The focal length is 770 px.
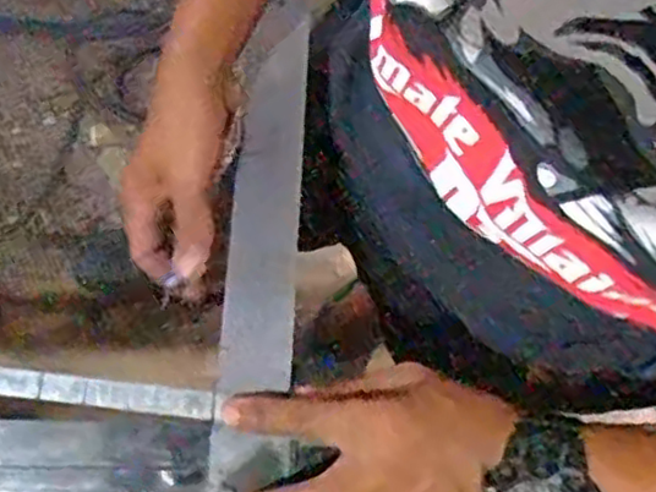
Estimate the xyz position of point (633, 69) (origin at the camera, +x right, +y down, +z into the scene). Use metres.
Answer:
(0.108, -0.066, 0.299)

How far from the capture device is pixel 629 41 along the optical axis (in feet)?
0.95

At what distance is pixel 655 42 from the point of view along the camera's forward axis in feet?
0.93

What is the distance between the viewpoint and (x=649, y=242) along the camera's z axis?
33.9cm

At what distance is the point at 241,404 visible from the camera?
0.45m

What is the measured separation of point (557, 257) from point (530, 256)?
0.02 meters

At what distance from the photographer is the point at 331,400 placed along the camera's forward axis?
449 mm

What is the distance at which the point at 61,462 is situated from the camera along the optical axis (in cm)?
45.3

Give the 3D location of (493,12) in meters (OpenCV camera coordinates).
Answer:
(0.063, -0.092, 0.307)

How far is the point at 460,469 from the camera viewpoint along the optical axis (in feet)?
1.40

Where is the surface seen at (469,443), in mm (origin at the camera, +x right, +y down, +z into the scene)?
(66, 95, 431)

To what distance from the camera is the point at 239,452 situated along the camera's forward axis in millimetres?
457

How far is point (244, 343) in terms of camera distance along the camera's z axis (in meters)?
0.48
